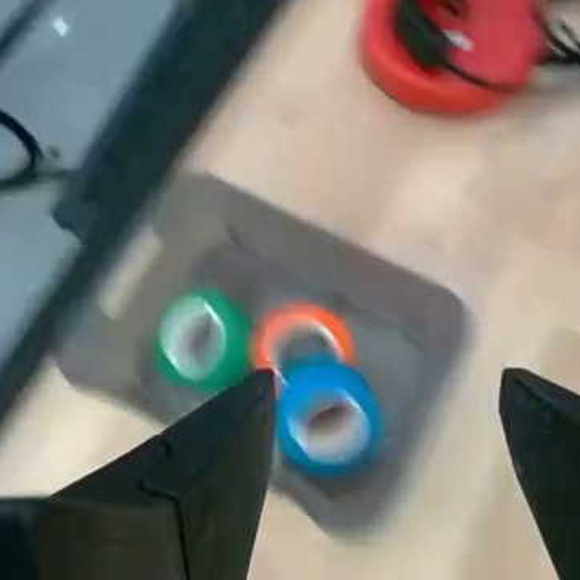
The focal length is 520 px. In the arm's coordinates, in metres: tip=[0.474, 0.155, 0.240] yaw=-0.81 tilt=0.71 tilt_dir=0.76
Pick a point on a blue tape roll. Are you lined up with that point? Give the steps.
Blue tape roll: pixel (326, 414)
Going straight down, the gripper lands at: (358, 453)
Error right in the picture ≈ -0.017 m
Error up in the picture ≈ 0.021 m
Picture right, in the arm's axes = (cos(yaw), sin(yaw)) = (cos(-0.81), sin(-0.81)) = (0.689, -0.724)
Picture up, in the arm's axes = (-sin(yaw), cos(yaw)) = (0.724, 0.689)
Move = error right × picture right + error up × picture up = -0.017 × (0.689, -0.724) + 0.021 × (0.724, 0.689) = (0.003, 0.027) m
Goal = tip + move = (0.474, 0.155) + (0.003, 0.027) = (0.477, 0.182) m
Length of the move = √(0.003² + 0.027²) = 0.027 m
Lined up (within 0.02 m)? 0.027 ≥ 0.02, so no
